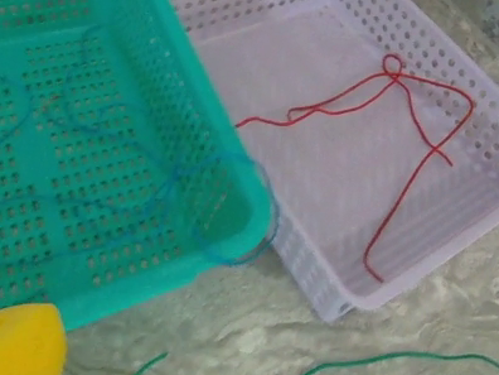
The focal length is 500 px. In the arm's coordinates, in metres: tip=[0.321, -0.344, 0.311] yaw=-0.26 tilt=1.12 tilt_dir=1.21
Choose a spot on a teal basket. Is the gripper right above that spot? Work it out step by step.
Teal basket: pixel (62, 164)
Spot straight below the gripper: below the picture
Offset right in the picture: about -0.138 m
Offset up in the picture: about 0.213 m
Picture right, in the arm's axes = (cos(yaw), sin(yaw)) = (cos(-0.26), sin(-0.26)) = (0.966, -0.257)
Picture up, in the arm's axes = (-sin(yaw), cos(yaw)) = (0.257, 0.966)
Move = offset right * picture right + offset up * picture up = -0.138 * (0.966, -0.257) + 0.213 * (0.257, 0.966) = (-0.079, 0.241) m
Target = tip + move = (0.321, -0.344) + (-0.079, 0.241) = (0.242, -0.103) m
Distance to move = sqrt((-0.079)^2 + 0.241^2) = 0.254 m
Lined up (within 0.02 m)? 0.254 >= 0.02, so no
